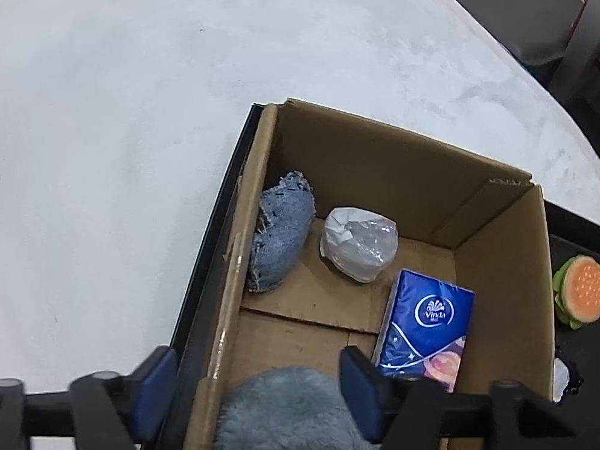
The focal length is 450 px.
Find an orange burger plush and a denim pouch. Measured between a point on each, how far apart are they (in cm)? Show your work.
Orange burger plush: at (581, 289), depth ~ 27.1 cm
Denim pouch: at (282, 232), depth ~ 22.8 cm
Gap in the image plane ~ 23.1 cm
Depth gap = 27.1 - 22.8 = 4.3 cm
Distance = sqrt(gap in the image plane**2 + depth gap**2) = sqrt(23.1**2 + 4.3**2) = 23.5 cm
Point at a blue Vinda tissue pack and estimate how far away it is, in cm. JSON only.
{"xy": [427, 329], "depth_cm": 23.7}
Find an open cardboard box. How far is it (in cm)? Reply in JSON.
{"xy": [475, 184], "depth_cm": 22.5}
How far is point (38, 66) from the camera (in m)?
0.333
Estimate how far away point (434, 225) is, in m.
0.269
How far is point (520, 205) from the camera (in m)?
0.220
